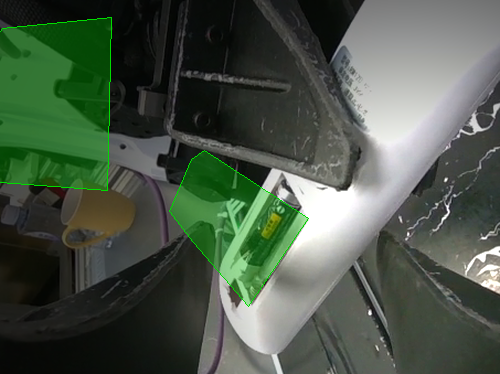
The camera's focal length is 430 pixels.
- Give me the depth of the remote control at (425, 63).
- 10.1 cm
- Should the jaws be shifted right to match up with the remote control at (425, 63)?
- yes
